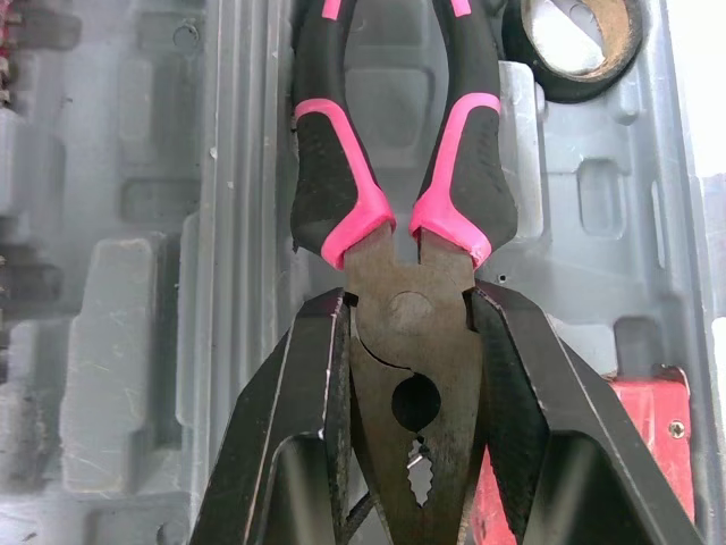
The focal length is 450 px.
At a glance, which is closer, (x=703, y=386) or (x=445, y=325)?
(x=445, y=325)

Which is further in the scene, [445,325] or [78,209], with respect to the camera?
[78,209]

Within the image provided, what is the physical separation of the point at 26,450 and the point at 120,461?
23 mm

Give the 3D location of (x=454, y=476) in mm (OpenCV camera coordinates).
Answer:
(16, 35, 75)

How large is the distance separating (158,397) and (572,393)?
0.300 feet

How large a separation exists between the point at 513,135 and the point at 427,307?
0.064 meters

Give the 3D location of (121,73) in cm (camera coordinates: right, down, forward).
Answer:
(-6.5, -5.4, 11.9)

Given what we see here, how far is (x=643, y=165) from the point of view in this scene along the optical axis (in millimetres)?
120

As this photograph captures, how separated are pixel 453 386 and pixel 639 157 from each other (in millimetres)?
90

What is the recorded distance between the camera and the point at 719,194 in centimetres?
11.5

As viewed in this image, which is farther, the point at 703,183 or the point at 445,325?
the point at 703,183

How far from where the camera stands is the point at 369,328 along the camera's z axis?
82 mm

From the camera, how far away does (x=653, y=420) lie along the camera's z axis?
108 millimetres

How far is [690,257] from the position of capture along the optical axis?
11.5cm

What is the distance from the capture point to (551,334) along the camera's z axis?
7.0 cm

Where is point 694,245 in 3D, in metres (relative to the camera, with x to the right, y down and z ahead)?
(0.088, -0.007, 0.115)

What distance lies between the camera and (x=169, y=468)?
106 mm

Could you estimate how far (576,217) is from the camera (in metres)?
0.118

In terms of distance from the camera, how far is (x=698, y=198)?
0.382ft

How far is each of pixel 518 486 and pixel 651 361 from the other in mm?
72

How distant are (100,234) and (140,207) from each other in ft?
0.039
